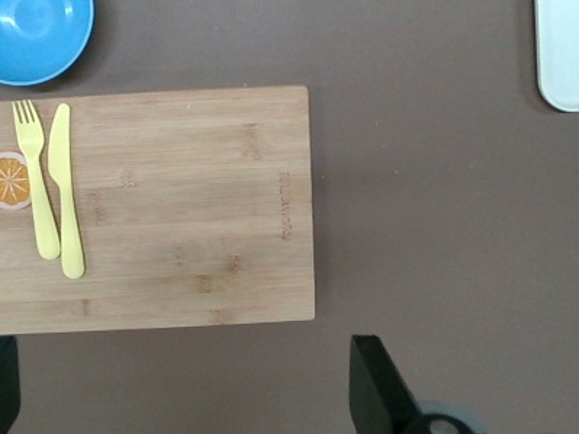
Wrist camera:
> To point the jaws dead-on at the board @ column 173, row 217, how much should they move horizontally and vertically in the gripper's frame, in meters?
0.04 to the left / 0.05 down
